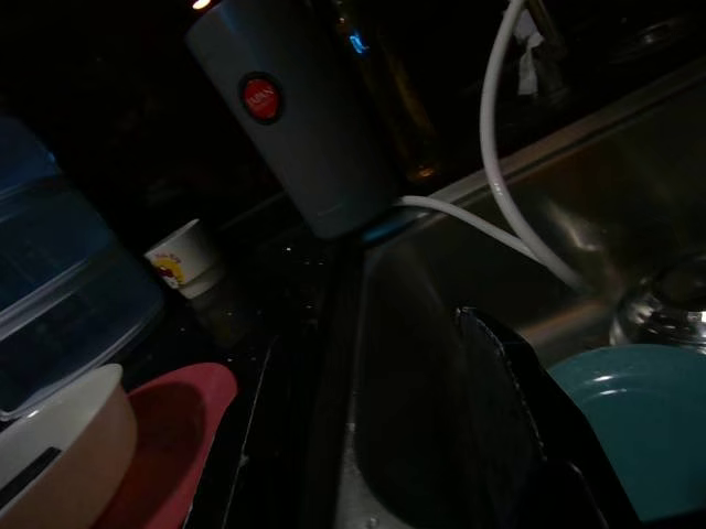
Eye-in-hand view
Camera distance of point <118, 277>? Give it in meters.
0.56 meters
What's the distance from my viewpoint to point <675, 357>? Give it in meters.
0.35 meters
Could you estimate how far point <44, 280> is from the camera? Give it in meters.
0.49 meters
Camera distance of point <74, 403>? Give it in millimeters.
309 millimeters
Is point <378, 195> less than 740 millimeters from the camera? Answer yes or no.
yes
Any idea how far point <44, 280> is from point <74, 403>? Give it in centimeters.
25 centimeters
